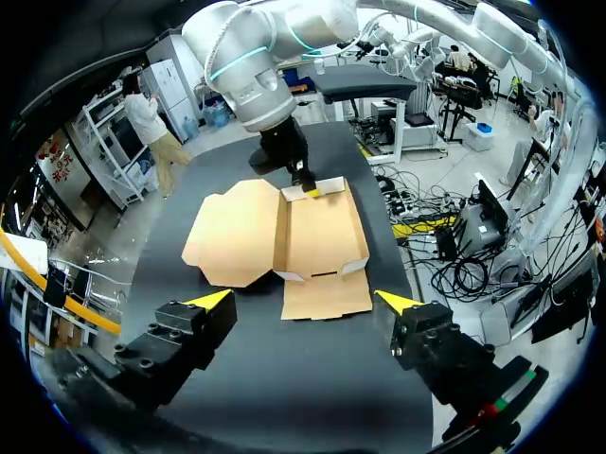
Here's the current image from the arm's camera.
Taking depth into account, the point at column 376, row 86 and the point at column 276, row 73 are 116.0 cm apart.
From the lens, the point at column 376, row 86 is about 103.3 cm away.
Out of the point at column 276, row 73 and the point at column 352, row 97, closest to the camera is the point at column 276, row 73.
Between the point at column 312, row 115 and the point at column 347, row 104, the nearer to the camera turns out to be the point at column 347, row 104.
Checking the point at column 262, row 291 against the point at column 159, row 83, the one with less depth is the point at column 262, row 291.
